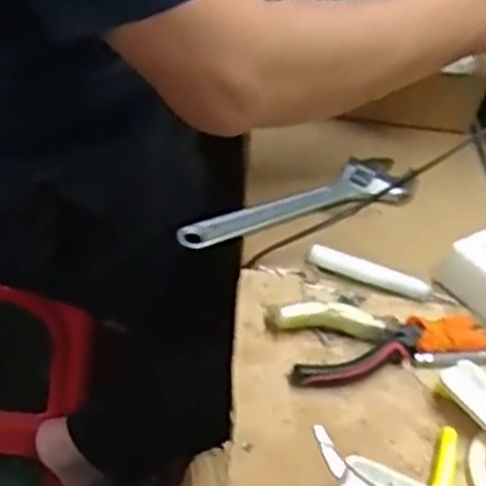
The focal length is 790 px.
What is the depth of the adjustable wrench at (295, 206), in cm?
67.8
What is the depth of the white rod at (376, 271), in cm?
61.1
